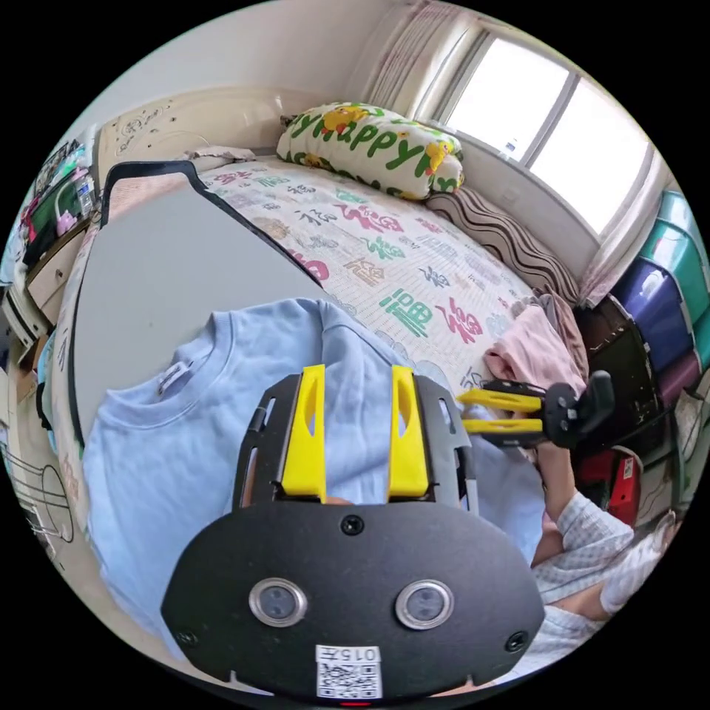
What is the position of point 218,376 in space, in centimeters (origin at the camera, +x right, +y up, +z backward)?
(-17.8, -1.9, -23.2)

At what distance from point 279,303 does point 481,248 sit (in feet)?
3.881

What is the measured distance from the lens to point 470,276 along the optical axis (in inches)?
25.15

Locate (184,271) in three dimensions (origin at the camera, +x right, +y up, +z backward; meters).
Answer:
(-0.363, 0.190, -0.320)

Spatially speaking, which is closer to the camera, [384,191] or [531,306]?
[531,306]

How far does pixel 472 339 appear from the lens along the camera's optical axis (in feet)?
1.480

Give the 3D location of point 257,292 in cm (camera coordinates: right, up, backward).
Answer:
(-17.6, 12.2, -33.1)

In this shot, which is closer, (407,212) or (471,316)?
(471,316)

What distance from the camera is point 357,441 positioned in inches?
9.78

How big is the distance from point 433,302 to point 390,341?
0.643 ft

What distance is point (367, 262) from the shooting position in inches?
19.06

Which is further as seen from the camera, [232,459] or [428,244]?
[428,244]

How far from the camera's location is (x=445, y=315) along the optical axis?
0.466m

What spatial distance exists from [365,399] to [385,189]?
1289 millimetres

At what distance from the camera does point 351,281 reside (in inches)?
16.82

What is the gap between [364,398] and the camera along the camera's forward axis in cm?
28.0

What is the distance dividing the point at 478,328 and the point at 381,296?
0.276m

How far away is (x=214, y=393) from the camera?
221 millimetres

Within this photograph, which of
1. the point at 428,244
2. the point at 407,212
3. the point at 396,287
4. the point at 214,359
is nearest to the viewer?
the point at 214,359

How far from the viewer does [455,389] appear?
0.358m

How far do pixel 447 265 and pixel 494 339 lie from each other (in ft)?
0.999

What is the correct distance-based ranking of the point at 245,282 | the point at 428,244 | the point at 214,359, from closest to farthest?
1. the point at 214,359
2. the point at 245,282
3. the point at 428,244

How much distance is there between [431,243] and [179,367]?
843 millimetres
